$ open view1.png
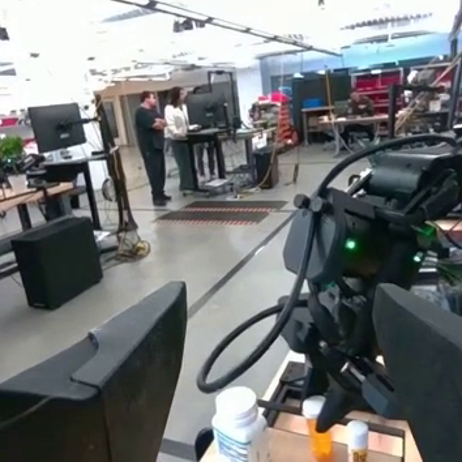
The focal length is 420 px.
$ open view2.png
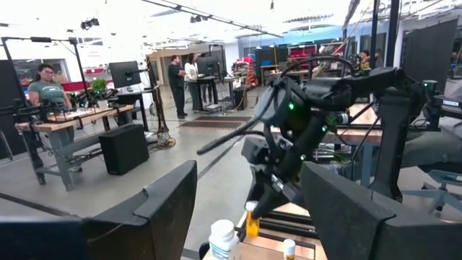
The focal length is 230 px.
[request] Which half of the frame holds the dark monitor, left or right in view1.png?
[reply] left
